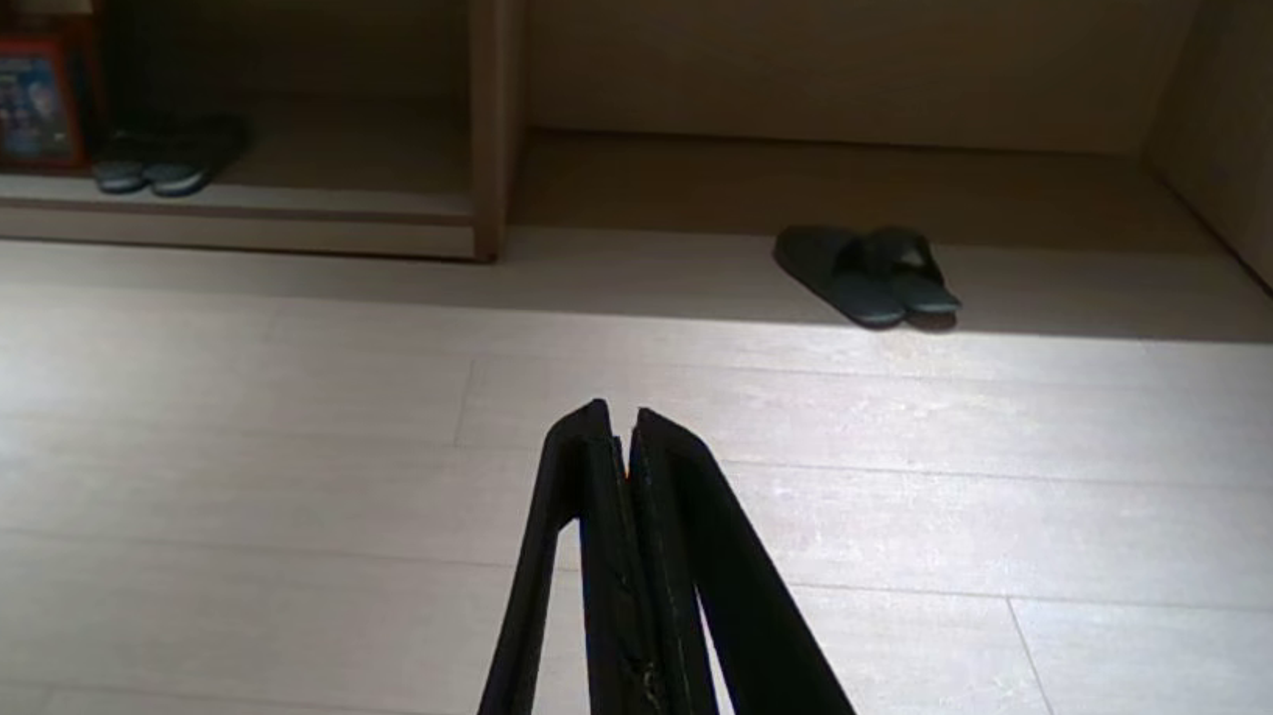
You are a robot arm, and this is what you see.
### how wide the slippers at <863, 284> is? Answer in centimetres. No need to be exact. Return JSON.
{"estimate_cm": 22}

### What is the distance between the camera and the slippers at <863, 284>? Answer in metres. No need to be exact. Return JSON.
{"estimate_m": 1.47}

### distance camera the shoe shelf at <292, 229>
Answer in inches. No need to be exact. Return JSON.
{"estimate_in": 60}

